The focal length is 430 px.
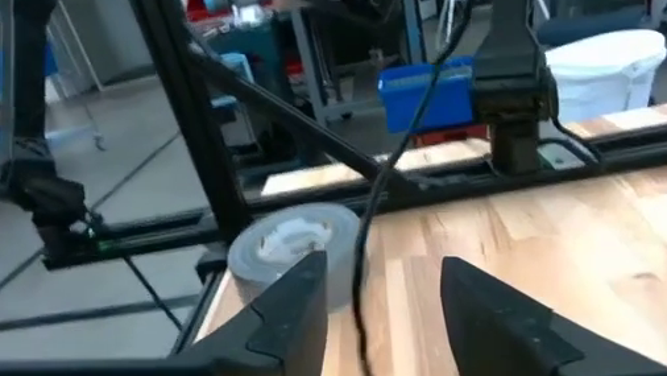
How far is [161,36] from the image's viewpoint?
442 millimetres

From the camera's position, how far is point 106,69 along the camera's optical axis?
18.191 ft

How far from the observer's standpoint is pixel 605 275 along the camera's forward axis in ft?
1.140

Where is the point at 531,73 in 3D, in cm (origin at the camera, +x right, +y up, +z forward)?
(20.6, 11.9, 43.7)

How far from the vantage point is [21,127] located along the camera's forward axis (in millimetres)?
537

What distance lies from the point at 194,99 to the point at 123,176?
3.221m

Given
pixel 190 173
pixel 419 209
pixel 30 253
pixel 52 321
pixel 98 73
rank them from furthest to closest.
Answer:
pixel 98 73
pixel 190 173
pixel 30 253
pixel 52 321
pixel 419 209

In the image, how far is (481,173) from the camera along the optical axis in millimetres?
530

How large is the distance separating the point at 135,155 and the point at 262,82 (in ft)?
6.667

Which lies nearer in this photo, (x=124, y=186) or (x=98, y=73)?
(x=124, y=186)

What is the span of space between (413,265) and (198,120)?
11.08 inches

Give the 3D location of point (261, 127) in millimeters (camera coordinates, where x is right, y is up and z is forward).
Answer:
(-427, 361, 2581)

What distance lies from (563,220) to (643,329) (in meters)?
0.149

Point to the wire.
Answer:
(357, 281)

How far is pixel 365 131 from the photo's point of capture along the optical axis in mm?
2869

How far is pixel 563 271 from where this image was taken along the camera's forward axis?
36.4cm

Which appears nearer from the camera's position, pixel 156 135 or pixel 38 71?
pixel 38 71

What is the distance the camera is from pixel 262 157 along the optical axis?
255.2cm
